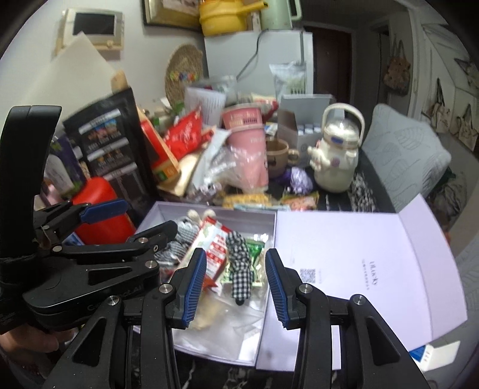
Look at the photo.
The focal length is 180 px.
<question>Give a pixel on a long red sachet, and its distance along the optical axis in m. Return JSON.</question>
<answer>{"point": [215, 248], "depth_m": 0.27}</answer>
